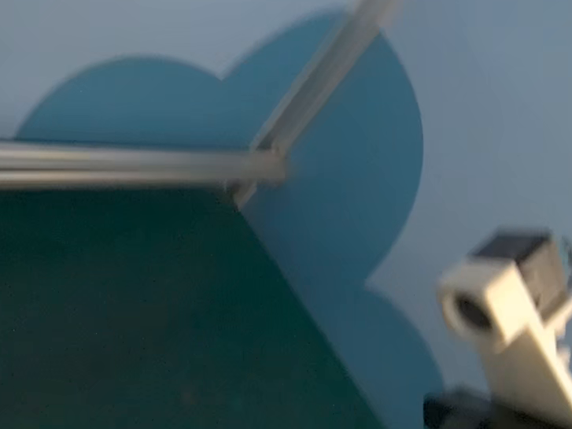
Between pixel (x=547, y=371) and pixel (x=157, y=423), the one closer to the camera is pixel (x=547, y=371).
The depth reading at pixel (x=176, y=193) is 73.4 cm.
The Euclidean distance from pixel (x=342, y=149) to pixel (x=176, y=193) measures 24.6 cm.
